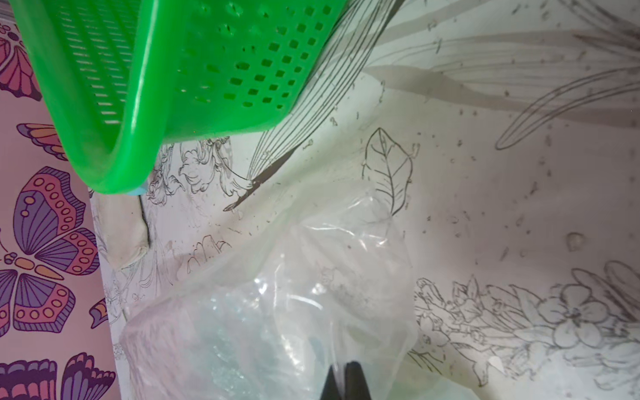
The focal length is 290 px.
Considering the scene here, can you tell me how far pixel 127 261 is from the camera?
0.39 m

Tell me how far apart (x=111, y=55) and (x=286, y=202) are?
139 mm

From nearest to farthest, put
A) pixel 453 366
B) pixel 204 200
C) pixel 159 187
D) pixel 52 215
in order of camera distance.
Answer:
1. pixel 453 366
2. pixel 204 200
3. pixel 159 187
4. pixel 52 215

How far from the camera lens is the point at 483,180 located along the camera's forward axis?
117 mm

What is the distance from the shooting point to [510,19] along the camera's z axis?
0.11 meters

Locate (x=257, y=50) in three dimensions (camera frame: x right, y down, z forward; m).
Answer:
(-0.026, -0.059, 0.128)

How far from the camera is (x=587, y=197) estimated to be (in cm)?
9.5

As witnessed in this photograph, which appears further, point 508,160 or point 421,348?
point 421,348

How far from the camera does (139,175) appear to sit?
11.6cm

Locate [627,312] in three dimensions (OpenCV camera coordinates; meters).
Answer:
(0.106, 0.036, 0.089)

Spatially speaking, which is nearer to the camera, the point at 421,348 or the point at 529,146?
the point at 529,146

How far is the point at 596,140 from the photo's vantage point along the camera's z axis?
0.09m

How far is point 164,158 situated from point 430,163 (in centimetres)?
28.1

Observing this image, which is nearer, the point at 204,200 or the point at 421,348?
the point at 421,348

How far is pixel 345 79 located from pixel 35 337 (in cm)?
65.0

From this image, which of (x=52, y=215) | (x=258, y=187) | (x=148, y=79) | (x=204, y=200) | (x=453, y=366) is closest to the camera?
(x=148, y=79)

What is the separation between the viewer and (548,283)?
103 millimetres

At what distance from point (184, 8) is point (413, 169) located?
4.08 inches

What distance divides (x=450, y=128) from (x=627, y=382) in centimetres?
10.8

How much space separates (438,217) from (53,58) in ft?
0.73

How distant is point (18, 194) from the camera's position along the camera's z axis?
524 millimetres

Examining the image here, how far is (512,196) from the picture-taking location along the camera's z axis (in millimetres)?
110

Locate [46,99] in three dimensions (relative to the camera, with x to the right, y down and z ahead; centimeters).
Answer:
(-14.6, -5.0, 17.1)
